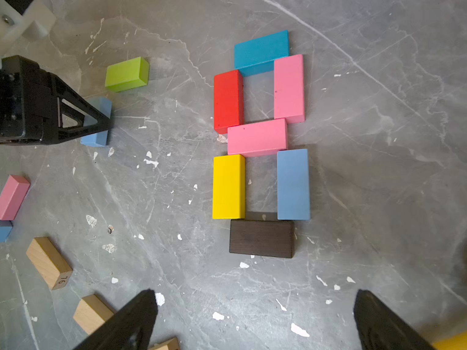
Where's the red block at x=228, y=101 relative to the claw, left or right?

left

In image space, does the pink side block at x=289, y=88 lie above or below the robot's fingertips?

above

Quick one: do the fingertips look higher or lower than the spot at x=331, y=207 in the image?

lower

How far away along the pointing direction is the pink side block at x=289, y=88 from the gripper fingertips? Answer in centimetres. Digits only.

15.6

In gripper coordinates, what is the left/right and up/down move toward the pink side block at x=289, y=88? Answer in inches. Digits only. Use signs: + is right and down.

(+1.4, -3.0)

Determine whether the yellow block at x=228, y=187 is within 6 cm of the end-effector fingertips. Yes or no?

no

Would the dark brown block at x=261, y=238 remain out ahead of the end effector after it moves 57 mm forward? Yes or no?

yes

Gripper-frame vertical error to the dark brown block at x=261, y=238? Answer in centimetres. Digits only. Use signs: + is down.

+3.7

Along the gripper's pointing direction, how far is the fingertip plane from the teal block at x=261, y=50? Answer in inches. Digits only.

7.4

